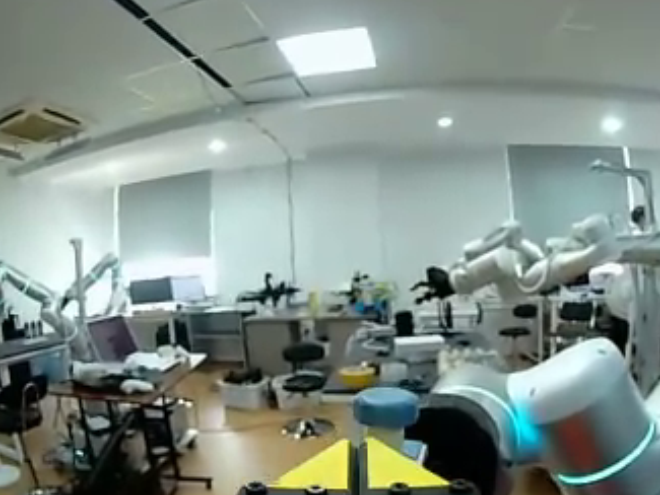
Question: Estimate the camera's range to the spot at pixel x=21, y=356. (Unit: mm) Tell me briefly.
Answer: The range from the camera to the spot at pixel x=21, y=356 is 2236 millimeters.

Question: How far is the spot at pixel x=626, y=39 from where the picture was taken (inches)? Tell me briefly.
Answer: The spot at pixel x=626, y=39 has a depth from the camera of 84.3 inches.

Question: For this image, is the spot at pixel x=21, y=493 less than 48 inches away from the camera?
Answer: No

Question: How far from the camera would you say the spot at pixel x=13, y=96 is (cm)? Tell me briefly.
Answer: Seen from the camera, the spot at pixel x=13, y=96 lies at a depth of 250.8 centimeters.

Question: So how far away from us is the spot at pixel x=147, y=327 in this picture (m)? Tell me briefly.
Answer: Measured from the camera, the spot at pixel x=147, y=327 is 5.041 meters away.

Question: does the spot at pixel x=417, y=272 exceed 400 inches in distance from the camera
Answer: No

